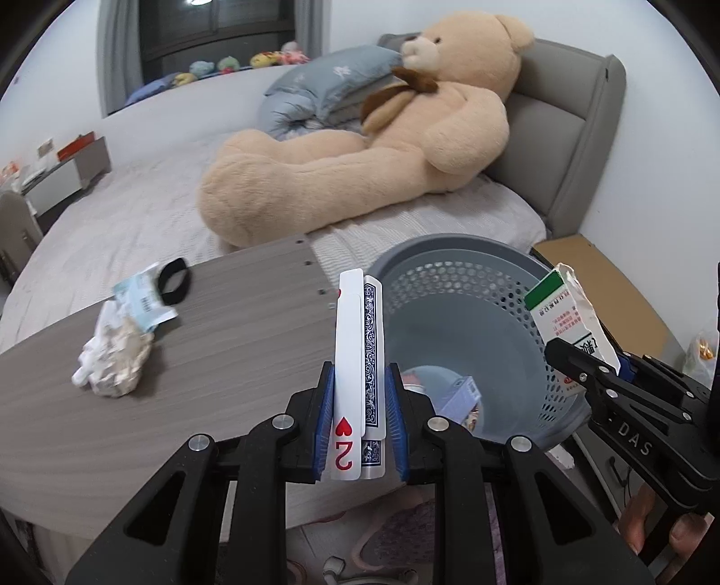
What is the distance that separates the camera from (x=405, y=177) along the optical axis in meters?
0.559

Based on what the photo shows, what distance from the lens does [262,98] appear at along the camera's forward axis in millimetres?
1239

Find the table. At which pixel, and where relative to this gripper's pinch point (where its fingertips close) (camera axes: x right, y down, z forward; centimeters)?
(217,341), offset (-13.7, 0.4, 10.6)

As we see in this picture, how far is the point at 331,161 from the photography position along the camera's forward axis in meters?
0.517

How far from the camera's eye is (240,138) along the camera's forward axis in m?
0.569

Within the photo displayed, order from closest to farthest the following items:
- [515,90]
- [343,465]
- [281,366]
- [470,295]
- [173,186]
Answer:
[343,465] < [281,366] < [470,295] < [515,90] < [173,186]

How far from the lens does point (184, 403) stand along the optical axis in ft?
0.625

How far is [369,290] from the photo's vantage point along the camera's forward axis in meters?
0.140

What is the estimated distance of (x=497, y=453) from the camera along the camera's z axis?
6.7cm

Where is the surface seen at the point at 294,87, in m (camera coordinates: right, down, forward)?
(-0.280, -0.912, 0.890)

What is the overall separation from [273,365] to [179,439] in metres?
0.109

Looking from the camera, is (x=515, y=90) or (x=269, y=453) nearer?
(x=269, y=453)

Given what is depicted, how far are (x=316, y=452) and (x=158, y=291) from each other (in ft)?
0.943

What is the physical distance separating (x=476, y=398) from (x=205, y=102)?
184.3 centimetres

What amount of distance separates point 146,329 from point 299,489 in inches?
8.35

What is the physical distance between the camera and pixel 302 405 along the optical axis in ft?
0.296

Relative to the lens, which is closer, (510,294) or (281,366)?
(281,366)

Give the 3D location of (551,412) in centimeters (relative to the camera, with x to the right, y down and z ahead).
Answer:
(19.8, 11.6, 21.9)
